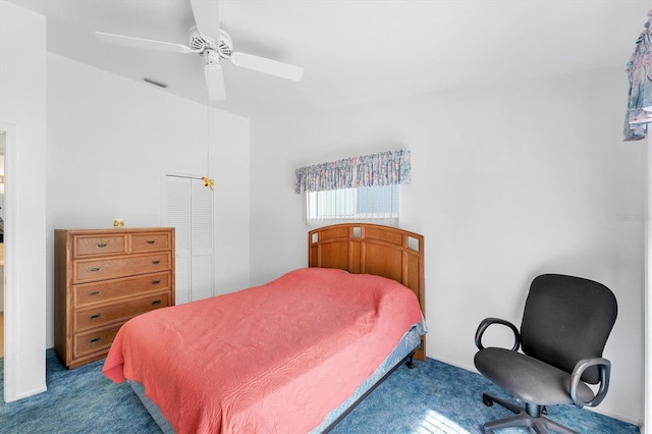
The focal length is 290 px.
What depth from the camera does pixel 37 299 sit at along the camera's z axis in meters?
2.19

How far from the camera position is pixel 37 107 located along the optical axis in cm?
219

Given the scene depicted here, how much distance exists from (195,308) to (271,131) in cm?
280

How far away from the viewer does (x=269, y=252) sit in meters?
4.33

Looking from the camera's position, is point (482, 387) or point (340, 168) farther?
point (340, 168)

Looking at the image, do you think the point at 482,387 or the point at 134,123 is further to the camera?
the point at 134,123

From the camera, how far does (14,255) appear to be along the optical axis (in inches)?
82.4

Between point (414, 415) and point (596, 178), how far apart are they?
226 centimetres

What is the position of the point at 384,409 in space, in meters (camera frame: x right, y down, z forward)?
(0.43, 1.42, 2.14)

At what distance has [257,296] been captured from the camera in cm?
279

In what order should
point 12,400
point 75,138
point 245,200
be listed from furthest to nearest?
point 245,200 → point 75,138 → point 12,400

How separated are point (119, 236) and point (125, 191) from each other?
2.37ft

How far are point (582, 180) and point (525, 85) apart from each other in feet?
3.11

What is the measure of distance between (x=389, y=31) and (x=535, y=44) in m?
1.07

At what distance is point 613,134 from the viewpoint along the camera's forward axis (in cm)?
217

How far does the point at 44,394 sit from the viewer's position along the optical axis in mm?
2219

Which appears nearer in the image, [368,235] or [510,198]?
[510,198]

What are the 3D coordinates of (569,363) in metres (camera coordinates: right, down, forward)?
(1.61, 0.96, 1.91)

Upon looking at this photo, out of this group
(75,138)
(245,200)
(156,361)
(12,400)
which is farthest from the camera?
(245,200)

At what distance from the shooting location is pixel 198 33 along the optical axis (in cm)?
186

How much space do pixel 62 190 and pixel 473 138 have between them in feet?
13.2

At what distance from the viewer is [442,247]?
2.91 m

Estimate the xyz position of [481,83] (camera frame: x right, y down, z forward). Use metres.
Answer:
(1.45, -1.25, 2.71)
